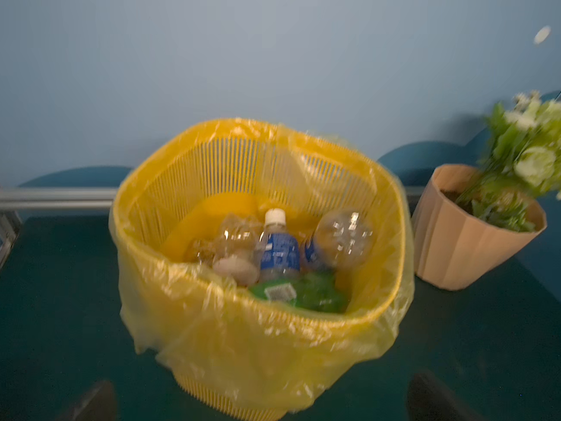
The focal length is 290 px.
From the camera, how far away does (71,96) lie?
1.462 ft

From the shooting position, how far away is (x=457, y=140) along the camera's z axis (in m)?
0.707

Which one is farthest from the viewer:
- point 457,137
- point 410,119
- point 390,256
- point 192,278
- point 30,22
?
point 457,137

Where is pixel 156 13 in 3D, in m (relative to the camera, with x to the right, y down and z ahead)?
(-0.180, -0.264, 0.411)

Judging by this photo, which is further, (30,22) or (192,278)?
(30,22)

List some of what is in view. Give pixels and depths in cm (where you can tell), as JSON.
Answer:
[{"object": "clear bottle", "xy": [343, 231]}, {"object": "blue-labelled bottle", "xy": [278, 247], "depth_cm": 39.0}, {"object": "bin", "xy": [251, 327], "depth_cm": 18.8}]

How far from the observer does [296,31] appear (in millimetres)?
474

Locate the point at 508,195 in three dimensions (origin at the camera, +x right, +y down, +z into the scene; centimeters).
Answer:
(39.6, -2.4, 54.7)

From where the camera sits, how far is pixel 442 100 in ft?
2.046

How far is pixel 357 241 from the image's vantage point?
1.102ft

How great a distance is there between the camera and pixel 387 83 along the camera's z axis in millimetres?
570

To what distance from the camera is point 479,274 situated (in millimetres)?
571

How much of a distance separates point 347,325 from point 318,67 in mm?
442

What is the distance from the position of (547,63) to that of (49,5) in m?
0.869

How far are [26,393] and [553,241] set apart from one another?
1049 mm

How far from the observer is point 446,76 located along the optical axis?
0.591 m

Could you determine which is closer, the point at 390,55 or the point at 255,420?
the point at 255,420

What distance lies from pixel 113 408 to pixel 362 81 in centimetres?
58.2
